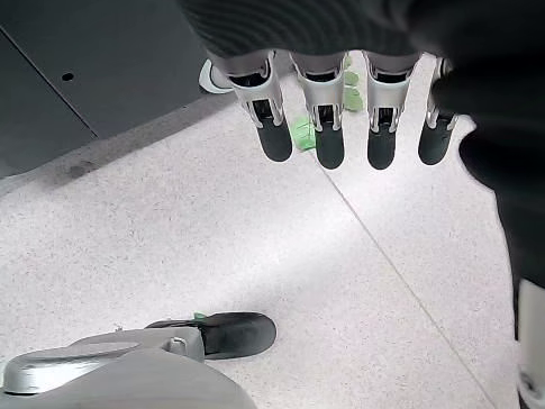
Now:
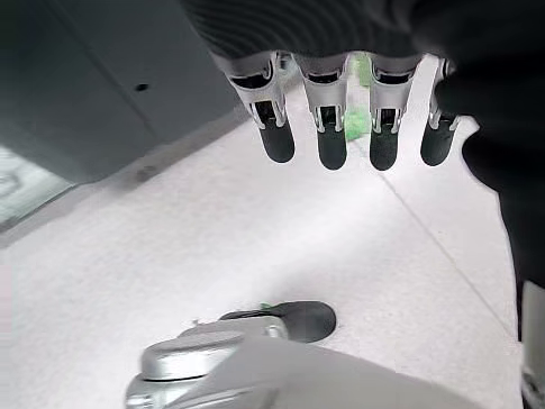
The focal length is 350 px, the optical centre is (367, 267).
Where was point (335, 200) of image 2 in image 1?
[284, 210]
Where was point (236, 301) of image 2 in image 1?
[166, 310]
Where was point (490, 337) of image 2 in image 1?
[436, 356]
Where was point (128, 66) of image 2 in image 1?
[51, 54]
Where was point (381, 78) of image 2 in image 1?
on the gripper
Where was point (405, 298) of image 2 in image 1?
[351, 313]
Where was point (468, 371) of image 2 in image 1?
[411, 390]
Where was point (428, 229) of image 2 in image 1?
[379, 245]
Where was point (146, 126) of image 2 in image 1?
[75, 119]
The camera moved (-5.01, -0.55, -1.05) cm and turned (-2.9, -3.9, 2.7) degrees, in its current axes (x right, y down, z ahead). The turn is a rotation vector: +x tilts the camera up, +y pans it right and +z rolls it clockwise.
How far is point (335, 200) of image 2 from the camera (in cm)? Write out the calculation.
In image 1: (284, 210)
Lens distortion: small
Without the rotation = (284, 210) rotated by (2.9, 3.9, -2.7) degrees = (305, 196)
Shift in x = 305 - 335 = -30 px
Pixels from centre = 305 - 367 = -62 px
Depth = (focal length * move right - pixels from centre * move ahead) / shift = (350 * (-5.01) - (-62) * (-1.05)) / (-30) = (-1753.5 - 65.1) / (-30) = -1818.6 / (-30) = 60.6 cm
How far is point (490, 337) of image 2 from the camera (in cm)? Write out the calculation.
In image 1: (436, 356)
Lens distortion: small
Without the rotation = (436, 356) rotated by (2.9, 3.9, -2.7) degrees = (464, 335)
Shift in x = 464 - 490 = -26 px
Pixels from centre = 464 - 367 = 97 px
Depth = (focal length * move right - pixels from centre * move ahead) / shift = (350 * (-5.01) - 97 * (-1.05)) / (-26) = (-1753.5 - (-101.85)) / (-26) = -1651.65 / (-26) = 63.5 cm
